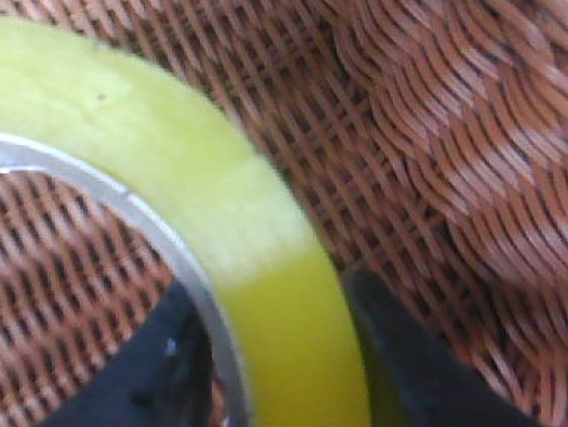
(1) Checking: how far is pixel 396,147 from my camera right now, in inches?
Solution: 7.7 in
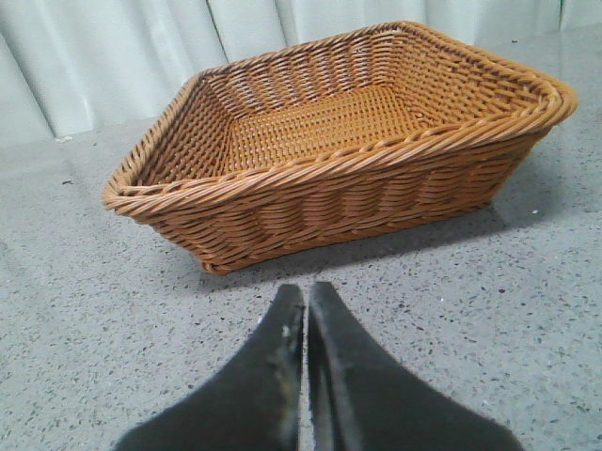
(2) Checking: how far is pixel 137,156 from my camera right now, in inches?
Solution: 11.3 in
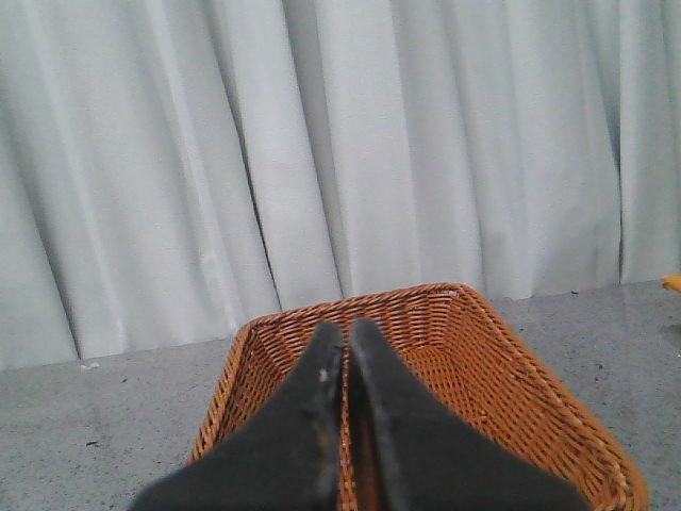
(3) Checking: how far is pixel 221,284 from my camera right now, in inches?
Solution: 27.1 in
